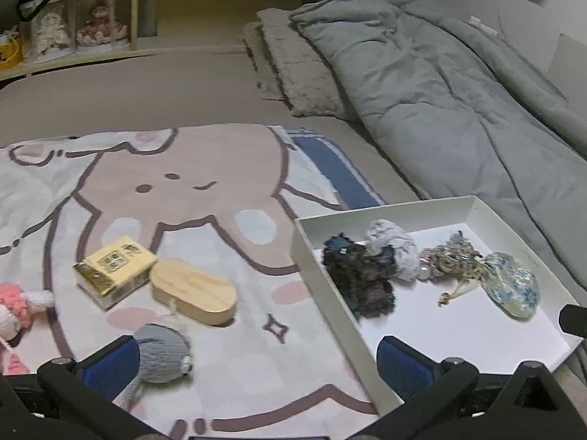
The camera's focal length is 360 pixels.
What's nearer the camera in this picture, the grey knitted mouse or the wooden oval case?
grey knitted mouse

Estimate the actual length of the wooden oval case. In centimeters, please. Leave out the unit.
9.3

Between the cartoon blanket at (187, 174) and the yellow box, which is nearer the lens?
yellow box

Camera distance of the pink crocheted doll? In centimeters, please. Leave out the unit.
25.8

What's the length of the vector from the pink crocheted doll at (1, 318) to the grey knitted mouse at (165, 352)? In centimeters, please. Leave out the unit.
15.9

